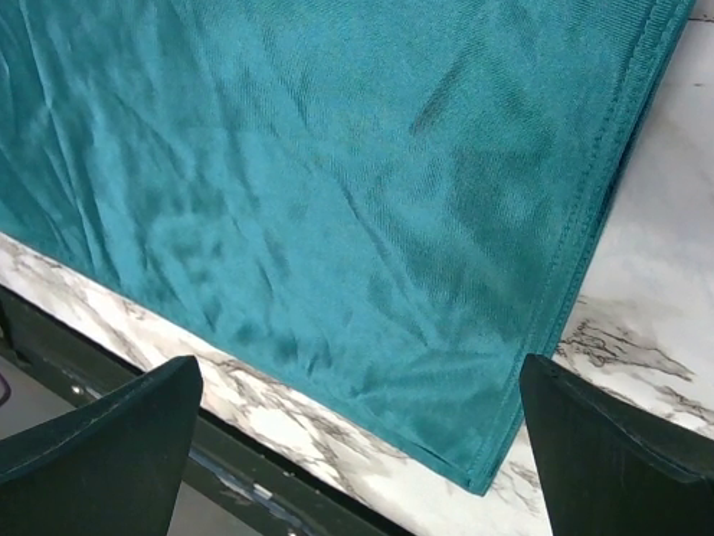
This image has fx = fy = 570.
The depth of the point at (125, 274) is 0.344 m.
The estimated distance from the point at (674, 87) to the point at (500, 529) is 0.236 m.
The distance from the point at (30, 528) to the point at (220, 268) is 0.214 m.
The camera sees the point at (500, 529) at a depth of 0.287 m.
